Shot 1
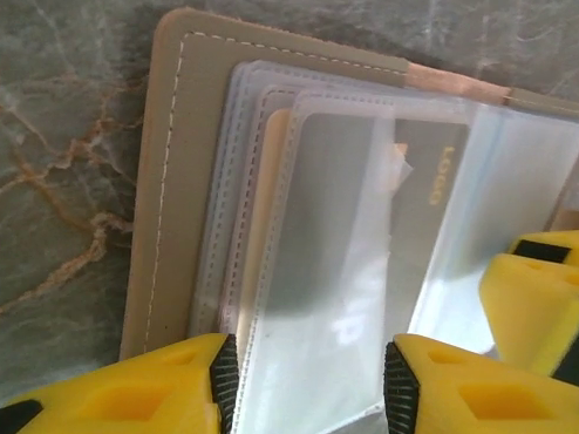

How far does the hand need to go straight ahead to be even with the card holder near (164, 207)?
0.5 cm
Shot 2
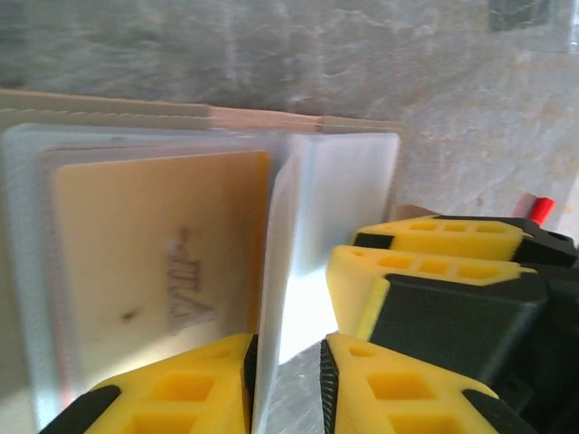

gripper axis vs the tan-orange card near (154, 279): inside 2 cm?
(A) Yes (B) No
B
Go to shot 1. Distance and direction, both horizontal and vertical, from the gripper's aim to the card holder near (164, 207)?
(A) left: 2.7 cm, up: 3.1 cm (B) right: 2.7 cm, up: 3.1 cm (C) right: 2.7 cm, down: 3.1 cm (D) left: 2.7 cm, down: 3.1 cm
A
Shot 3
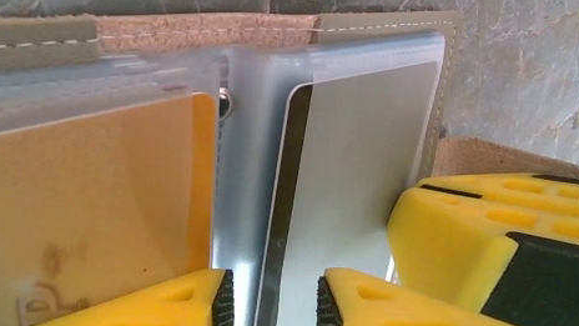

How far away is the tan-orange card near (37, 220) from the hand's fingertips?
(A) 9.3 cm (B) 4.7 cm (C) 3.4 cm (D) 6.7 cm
B
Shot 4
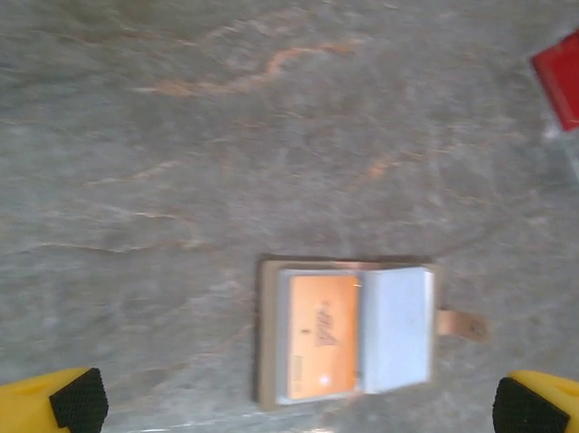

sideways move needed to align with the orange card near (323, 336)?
right: 1.6 cm
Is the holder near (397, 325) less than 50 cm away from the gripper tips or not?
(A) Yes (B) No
A
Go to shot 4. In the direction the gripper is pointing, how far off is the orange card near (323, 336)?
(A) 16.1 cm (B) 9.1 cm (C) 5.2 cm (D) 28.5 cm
A
